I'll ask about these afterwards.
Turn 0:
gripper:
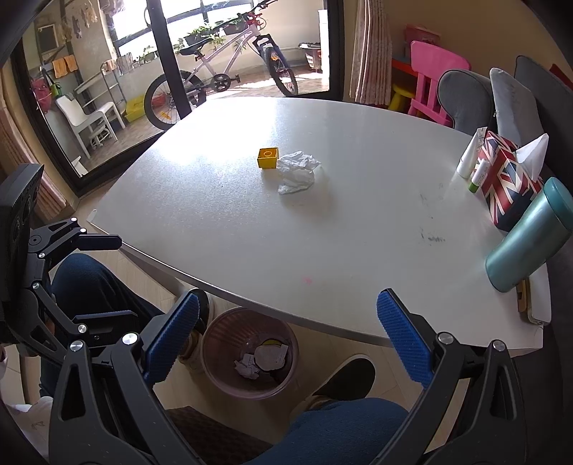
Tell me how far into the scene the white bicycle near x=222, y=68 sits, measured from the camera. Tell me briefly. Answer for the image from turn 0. That's 1255 mm.
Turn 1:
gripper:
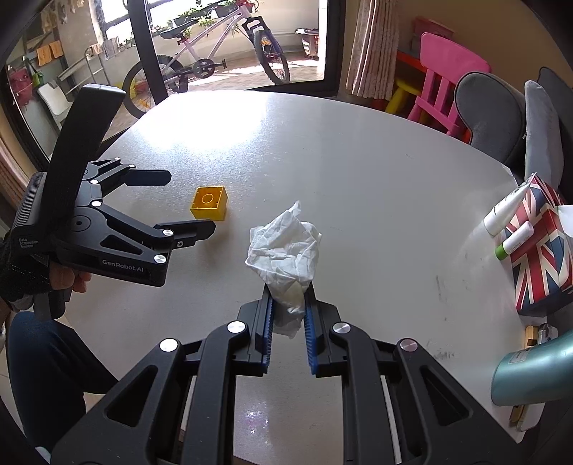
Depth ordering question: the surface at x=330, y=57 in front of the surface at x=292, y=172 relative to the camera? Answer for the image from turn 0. Nope.
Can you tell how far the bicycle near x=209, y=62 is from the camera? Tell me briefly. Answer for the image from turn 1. Approximately 1056 mm.
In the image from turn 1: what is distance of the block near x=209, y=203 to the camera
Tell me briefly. I'd say 215 mm.
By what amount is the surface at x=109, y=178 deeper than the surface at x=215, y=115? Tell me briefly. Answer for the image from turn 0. That's about 690 mm.
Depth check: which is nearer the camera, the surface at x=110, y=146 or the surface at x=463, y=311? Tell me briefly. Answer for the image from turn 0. The surface at x=463, y=311 is closer to the camera.
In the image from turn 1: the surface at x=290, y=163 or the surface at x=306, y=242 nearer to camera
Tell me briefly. It's the surface at x=306, y=242.
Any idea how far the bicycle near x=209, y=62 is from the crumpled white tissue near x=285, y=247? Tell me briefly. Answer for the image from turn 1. About 1547 mm, straight-line.
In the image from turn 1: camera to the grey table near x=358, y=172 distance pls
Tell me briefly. Roughly 261 mm.
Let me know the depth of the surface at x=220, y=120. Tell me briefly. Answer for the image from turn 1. Roughly 346 mm from the viewpoint.
